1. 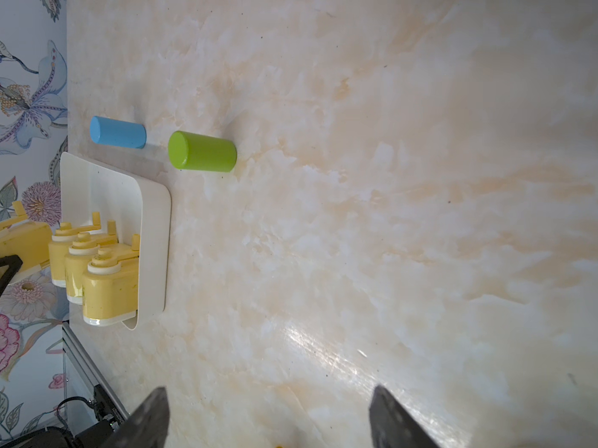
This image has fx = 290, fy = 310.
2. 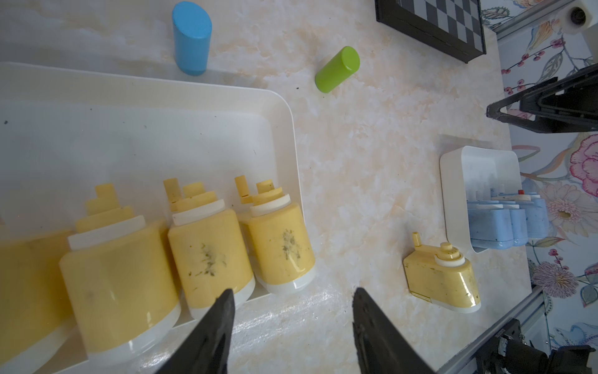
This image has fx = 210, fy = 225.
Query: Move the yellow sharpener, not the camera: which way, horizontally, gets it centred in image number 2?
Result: left
